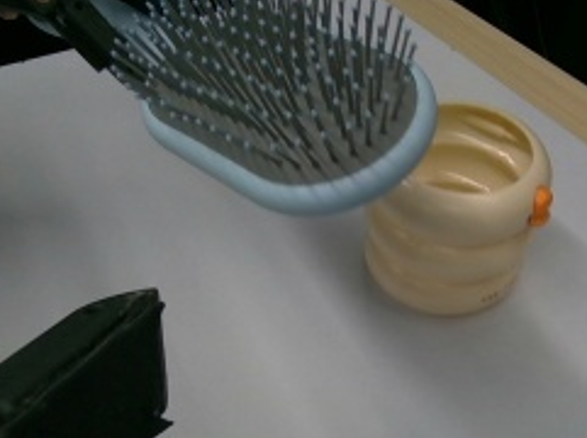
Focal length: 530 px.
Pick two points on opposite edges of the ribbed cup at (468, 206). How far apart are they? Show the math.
True size ≈ 12.5 cm
Opposite edges: (402, 302), (525, 124)
Apparent size = √((525 − 402)² + (302 − 124)²) = 216 px
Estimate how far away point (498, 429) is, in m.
0.288
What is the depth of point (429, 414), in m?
0.293
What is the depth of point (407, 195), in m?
0.267
